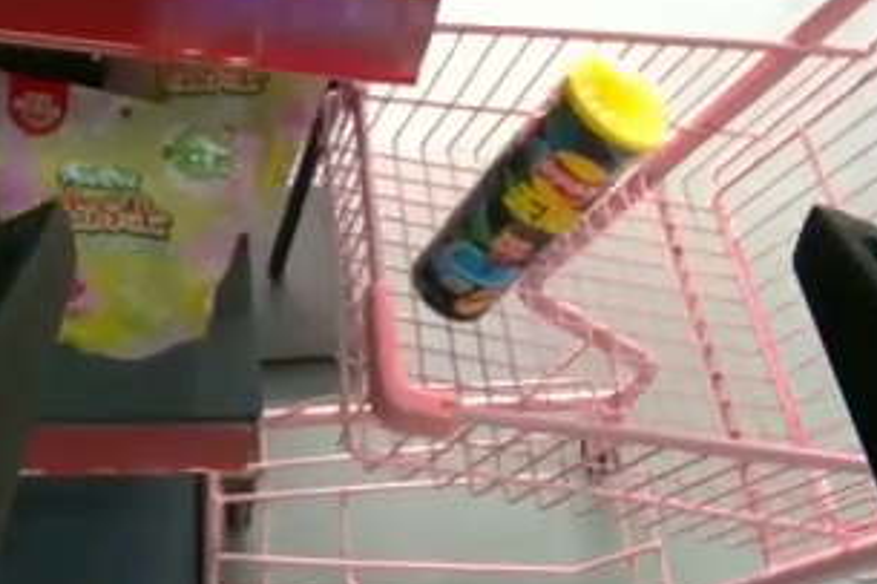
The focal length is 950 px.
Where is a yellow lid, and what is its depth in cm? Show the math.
Position in the image: (613, 99)
Edge pixels: (577, 63), (661, 146)
Span in the image = sqrt((661 - 577)^2 + (146 - 63)^2) = 118 px
Actual span ≈ 6.5 cm
Distance from the camera = focal length * actual span / span in the image = 950 * 6.5 / 118 = 52.3 cm
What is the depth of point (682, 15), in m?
2.08
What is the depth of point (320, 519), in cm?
117.2
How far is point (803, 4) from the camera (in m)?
2.23
